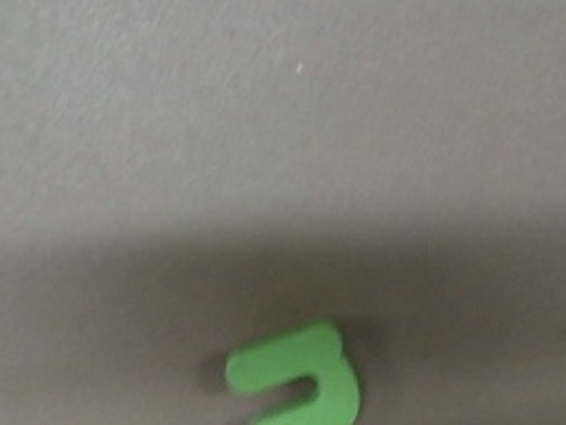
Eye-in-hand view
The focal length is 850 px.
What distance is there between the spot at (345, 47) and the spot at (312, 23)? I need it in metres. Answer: 0.008 m
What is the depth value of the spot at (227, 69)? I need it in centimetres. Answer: 17.2 cm
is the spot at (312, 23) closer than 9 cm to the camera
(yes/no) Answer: No
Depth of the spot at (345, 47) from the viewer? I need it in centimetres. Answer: 17.3 cm
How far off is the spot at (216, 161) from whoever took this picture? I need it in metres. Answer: 0.173 m
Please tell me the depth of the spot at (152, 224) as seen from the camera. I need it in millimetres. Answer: 174 mm
